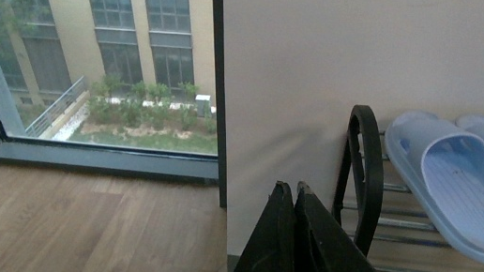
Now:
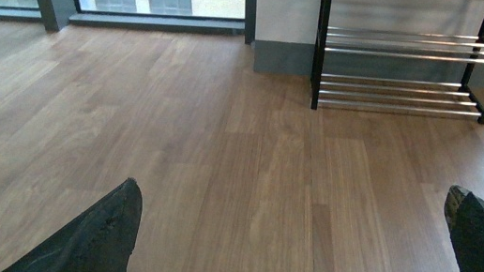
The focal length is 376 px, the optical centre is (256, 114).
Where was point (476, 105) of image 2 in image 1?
hidden
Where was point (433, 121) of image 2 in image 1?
hidden
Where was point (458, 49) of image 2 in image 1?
hidden
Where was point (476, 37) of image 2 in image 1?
hidden
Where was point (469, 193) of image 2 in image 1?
on the gripper
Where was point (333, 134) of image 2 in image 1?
hidden
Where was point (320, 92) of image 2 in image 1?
hidden
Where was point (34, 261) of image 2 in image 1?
on the gripper
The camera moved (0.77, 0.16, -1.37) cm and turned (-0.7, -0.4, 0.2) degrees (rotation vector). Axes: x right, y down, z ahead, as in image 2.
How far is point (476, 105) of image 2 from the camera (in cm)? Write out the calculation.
In image 1: hidden, so can't triangulate
Estimated depth ≈ 112.0 cm
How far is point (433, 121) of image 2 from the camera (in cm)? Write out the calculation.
In image 1: hidden, so can't triangulate
Estimated depth ≈ 105.0 cm
